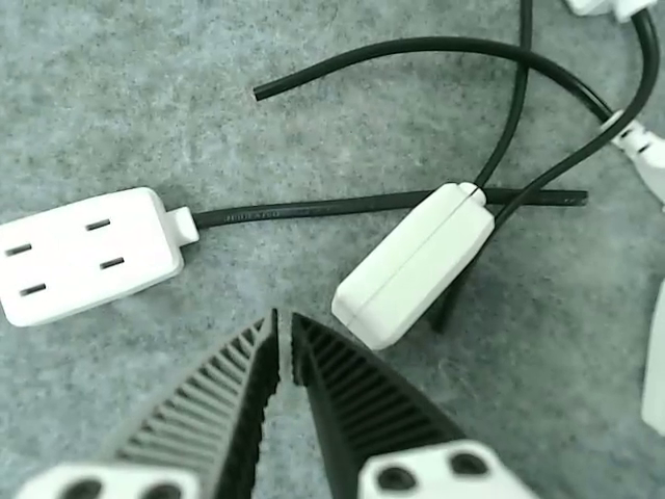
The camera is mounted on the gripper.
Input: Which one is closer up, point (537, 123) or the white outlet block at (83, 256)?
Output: the white outlet block at (83, 256)
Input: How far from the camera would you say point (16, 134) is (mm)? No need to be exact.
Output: 162 mm
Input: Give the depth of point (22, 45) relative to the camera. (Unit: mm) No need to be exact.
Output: 166 mm
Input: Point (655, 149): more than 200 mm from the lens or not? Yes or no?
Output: no
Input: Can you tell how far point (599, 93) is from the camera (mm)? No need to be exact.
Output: 163 mm
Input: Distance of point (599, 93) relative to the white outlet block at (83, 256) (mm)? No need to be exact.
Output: 175 mm
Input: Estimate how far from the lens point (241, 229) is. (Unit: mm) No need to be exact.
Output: 158 mm
